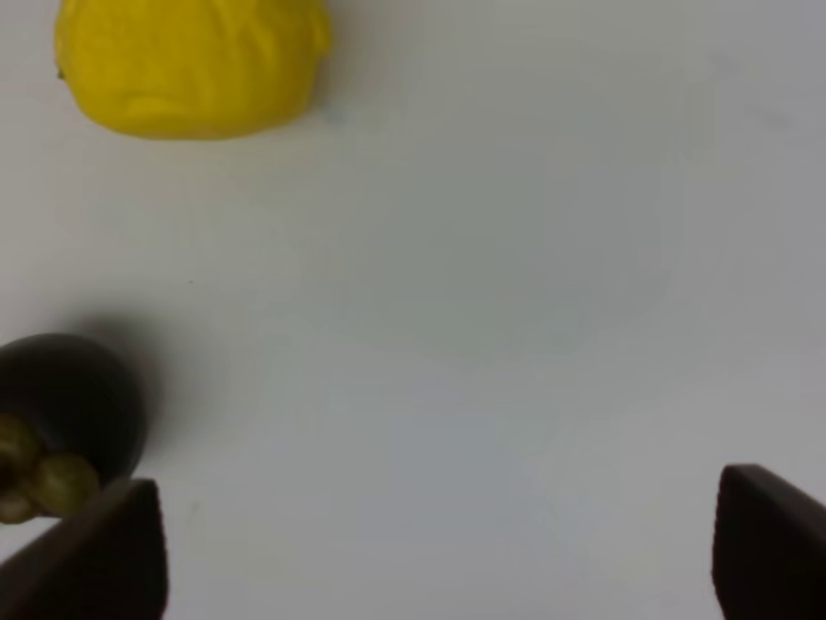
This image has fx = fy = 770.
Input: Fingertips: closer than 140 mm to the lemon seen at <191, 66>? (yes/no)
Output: no
